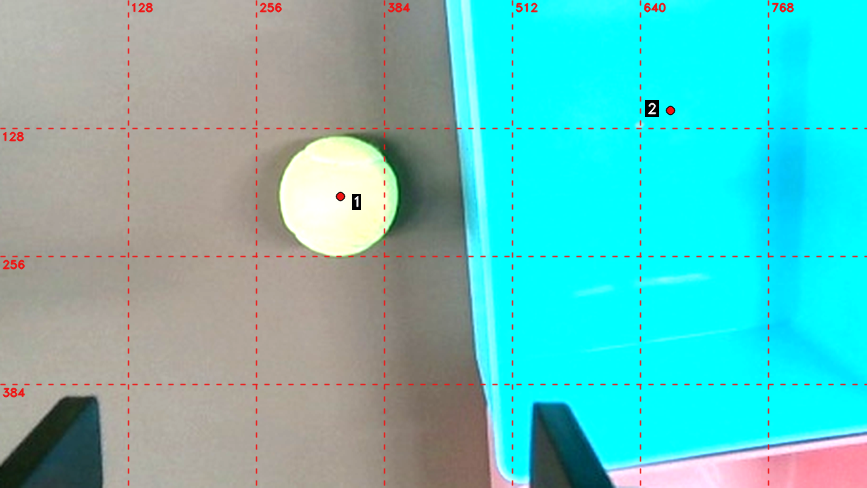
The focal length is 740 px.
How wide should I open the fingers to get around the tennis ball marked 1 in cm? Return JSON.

{"estimate_cm": 6.5}

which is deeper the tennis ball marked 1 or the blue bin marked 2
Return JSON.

{"estimate": "blue bin"}

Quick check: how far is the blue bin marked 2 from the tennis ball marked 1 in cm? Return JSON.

{"estimate_cm": 21.3}

